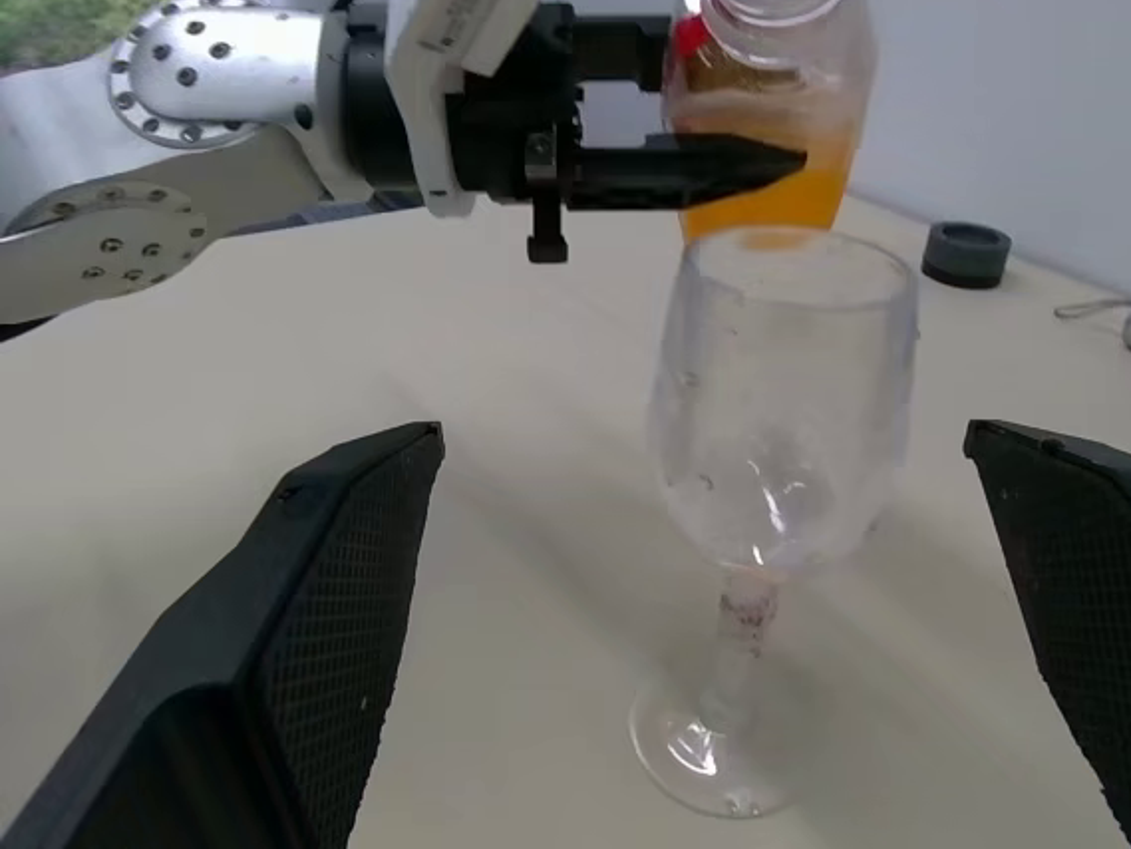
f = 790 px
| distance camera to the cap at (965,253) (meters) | 0.641 |
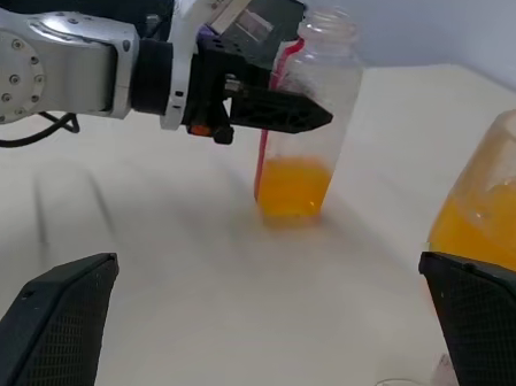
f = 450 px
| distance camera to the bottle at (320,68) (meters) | 0.310 |
